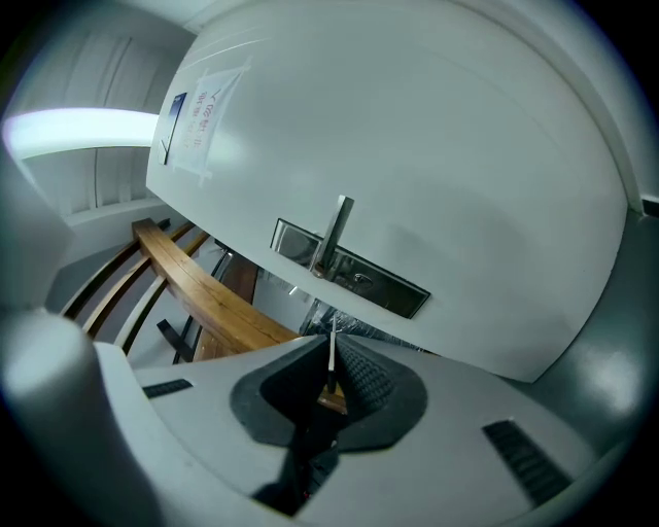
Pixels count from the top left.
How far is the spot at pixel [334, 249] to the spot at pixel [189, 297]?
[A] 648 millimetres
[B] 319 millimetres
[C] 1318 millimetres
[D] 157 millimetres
[A] 648 millimetres
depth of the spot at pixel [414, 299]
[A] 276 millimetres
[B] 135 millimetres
[A] 276 millimetres
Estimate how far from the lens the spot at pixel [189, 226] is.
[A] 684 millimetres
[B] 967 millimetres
[B] 967 millimetres
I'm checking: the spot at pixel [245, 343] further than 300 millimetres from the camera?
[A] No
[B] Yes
[B] Yes
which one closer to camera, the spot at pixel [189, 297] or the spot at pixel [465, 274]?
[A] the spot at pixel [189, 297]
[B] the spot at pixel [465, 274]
[B] the spot at pixel [465, 274]
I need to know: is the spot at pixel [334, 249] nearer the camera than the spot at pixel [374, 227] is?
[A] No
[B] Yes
[B] Yes
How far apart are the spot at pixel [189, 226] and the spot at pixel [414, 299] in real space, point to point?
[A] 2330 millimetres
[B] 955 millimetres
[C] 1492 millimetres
[C] 1492 millimetres
